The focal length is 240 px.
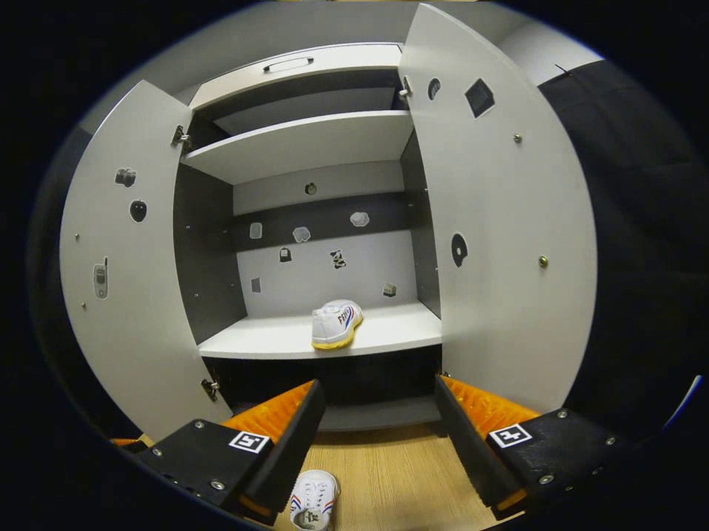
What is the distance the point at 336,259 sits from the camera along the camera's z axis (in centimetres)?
61.7

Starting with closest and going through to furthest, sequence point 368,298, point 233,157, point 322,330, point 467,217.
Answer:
point 467,217, point 322,330, point 233,157, point 368,298

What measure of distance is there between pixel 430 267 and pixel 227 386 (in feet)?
1.800

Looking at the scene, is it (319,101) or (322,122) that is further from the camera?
(319,101)

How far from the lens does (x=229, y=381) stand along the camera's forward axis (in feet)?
1.425

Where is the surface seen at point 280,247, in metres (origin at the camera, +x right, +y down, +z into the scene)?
(-0.201, -0.056, 0.616)

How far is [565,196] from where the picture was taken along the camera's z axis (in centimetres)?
8.8

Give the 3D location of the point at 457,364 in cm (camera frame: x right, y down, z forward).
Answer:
(14.3, 15.9, 28.3)

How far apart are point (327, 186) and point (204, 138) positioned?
1.240 feet

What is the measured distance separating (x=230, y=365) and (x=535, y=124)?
0.672m

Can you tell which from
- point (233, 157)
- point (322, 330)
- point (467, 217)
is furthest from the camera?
point (233, 157)

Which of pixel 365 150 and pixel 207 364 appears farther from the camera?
pixel 365 150

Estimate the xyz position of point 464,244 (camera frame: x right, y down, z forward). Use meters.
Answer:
(0.121, -0.027, 0.239)

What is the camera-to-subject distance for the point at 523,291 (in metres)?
0.143

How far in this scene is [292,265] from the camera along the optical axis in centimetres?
61.9

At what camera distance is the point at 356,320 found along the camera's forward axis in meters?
0.445

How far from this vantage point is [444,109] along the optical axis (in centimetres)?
20.4

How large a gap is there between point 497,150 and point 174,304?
1.686 feet

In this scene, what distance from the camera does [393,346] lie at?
35.2 centimetres

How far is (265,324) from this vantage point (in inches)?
20.65

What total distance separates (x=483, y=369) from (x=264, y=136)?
559 mm

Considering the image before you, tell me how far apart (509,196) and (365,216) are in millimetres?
479

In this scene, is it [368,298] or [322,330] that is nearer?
[322,330]
